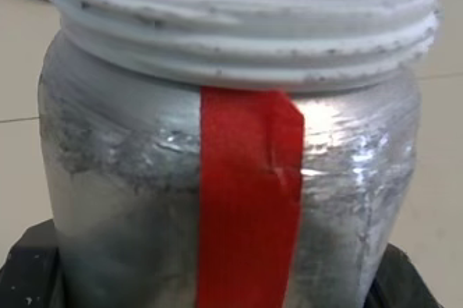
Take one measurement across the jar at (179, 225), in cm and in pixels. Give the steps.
True size ≈ 3.9 cm
Endpoints: (53, 213), (384, 246)
Apparent size = √((384 - 53)² + (246 - 213)²) = 333 px
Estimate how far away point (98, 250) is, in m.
0.061
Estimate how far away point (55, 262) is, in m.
0.072
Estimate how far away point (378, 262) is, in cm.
6.6
